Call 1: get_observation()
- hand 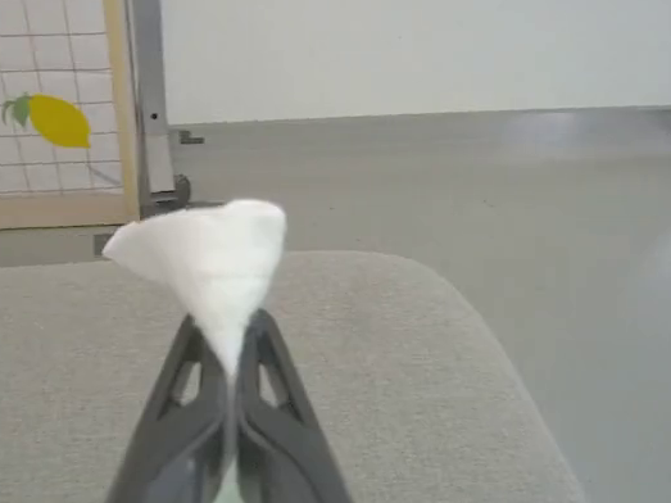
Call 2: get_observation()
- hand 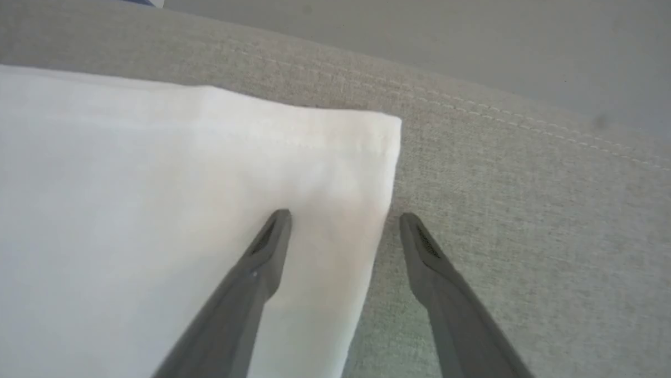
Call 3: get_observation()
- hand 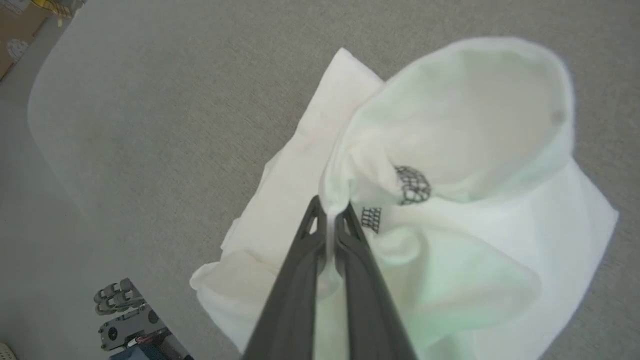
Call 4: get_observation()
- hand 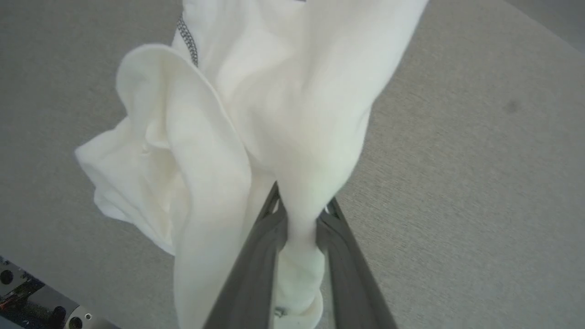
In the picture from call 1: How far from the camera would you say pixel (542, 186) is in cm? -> Roughly 122.0 cm
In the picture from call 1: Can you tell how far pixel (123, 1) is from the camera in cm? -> Roughly 79.2 cm
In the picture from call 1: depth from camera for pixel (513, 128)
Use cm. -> Roughly 134.1 cm
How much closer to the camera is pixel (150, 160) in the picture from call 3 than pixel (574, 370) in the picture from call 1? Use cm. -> 70.6 cm
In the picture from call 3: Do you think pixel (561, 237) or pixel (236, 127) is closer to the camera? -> Pixel (561, 237)
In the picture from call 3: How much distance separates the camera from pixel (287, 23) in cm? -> Roughly 20.8 cm
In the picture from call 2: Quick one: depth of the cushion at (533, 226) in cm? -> Roughly 11.9 cm
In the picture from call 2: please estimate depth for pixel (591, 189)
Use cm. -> Roughly 12.1 cm
